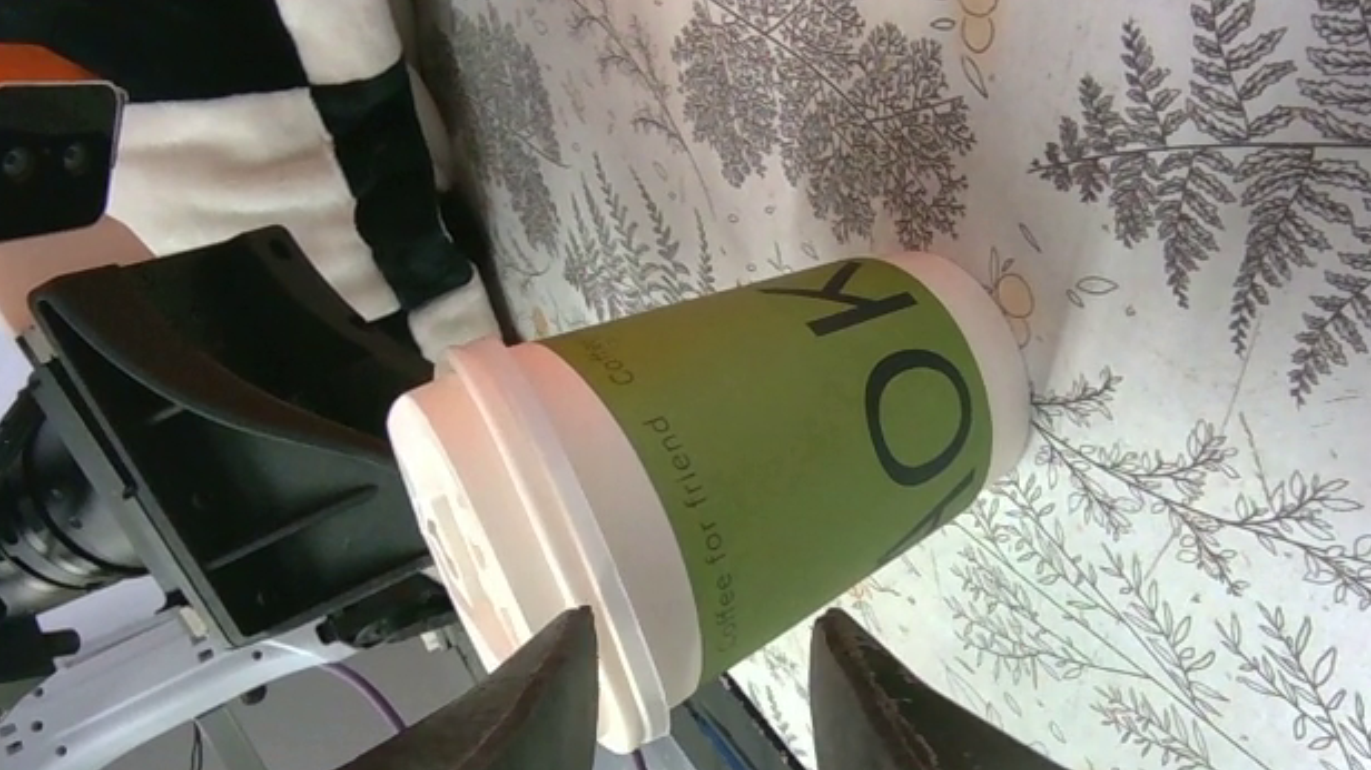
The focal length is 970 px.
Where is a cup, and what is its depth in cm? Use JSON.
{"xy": [675, 464], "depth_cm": 16.7}
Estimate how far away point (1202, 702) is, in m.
0.20
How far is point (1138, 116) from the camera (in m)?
0.16
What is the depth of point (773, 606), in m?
0.18
